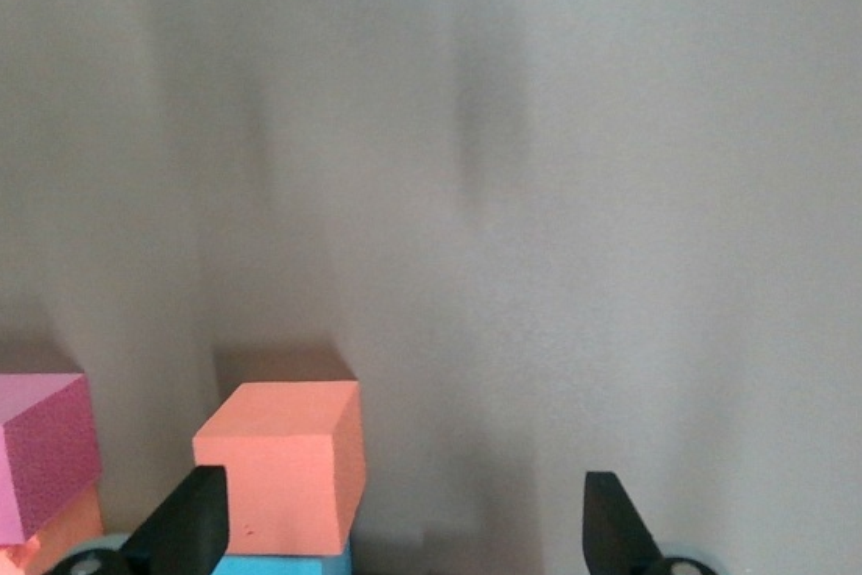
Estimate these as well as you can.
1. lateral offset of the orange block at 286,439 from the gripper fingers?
5.7 cm to the left
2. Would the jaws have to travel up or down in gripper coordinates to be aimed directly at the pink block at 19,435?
down
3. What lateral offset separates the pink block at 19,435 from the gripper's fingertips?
18.2 cm to the left
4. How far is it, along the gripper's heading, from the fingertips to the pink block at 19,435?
roughly 10.5 cm
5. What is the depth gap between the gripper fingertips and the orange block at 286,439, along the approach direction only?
roughly 9.0 cm
